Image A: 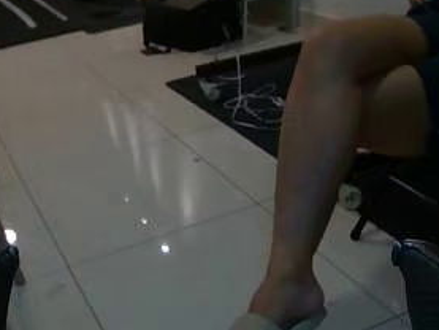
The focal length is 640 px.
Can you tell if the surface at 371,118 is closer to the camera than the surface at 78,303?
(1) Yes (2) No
1
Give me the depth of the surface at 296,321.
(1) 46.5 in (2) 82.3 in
1
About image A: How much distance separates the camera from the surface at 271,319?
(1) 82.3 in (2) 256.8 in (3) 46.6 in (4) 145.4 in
3
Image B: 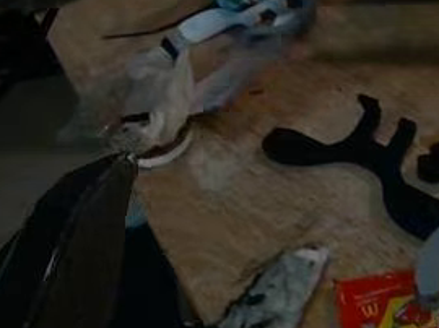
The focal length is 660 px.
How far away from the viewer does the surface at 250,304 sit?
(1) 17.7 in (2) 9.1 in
2
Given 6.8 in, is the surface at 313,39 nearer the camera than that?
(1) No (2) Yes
1
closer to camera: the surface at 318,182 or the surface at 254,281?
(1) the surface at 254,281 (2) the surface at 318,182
1
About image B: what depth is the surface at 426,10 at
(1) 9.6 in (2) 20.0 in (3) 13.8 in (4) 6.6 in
3
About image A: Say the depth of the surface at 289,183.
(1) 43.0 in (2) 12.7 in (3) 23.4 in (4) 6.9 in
1
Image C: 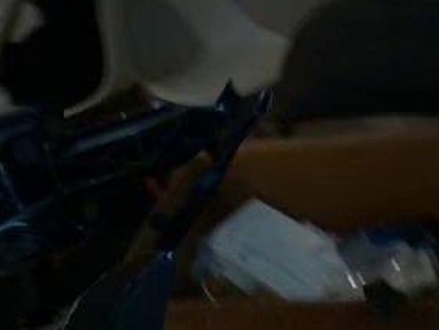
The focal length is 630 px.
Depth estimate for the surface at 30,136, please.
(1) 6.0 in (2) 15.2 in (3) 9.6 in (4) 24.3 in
3
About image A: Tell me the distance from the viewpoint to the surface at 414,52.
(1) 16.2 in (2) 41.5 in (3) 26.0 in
2
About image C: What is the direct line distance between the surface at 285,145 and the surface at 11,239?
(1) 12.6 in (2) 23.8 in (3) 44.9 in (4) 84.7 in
2
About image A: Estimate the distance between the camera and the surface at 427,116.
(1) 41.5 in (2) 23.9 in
1
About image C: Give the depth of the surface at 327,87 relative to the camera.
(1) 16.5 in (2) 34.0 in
2
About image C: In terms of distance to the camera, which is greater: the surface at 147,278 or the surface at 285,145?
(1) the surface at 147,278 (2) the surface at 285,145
2
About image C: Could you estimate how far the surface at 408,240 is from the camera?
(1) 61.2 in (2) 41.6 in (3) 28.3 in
3
